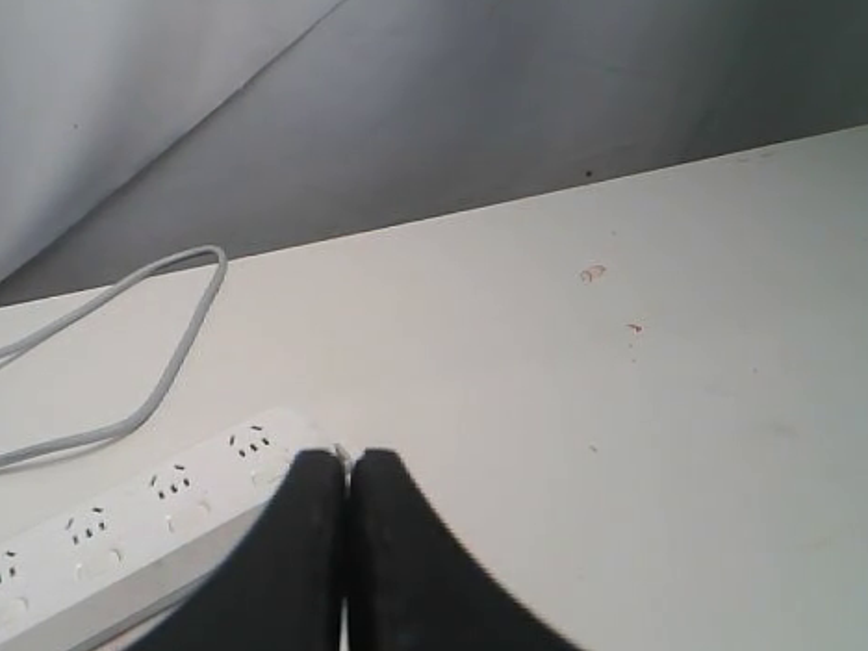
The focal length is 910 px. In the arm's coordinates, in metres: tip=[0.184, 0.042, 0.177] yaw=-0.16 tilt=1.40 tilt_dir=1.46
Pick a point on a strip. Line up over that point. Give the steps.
Strip: at (58, 590)
Where the gripper would land: below the picture
Gap right in the picture ≈ -0.172 m
Gap up in the picture ≈ 0.191 m
Picture right, in the arm's axes = (cos(yaw), sin(yaw)) = (cos(-0.16), sin(-0.16)) = (0.987, -0.159)
Picture up, in the arm's axes = (-sin(yaw), cos(yaw)) = (0.159, 0.987)
Move = gap right × picture right + gap up × picture up = -0.172 × (0.987, -0.159) + 0.191 × (0.159, 0.987) = (-0.139, 0.216) m
Target = tip + move = (0.184, 0.042) + (-0.139, 0.216) = (0.045, 0.258) m
Distance to move = √((-0.139)² + 0.216²) = 0.257 m
Lined up already (within 0.02 m)? 0.257 ≥ 0.02, so no
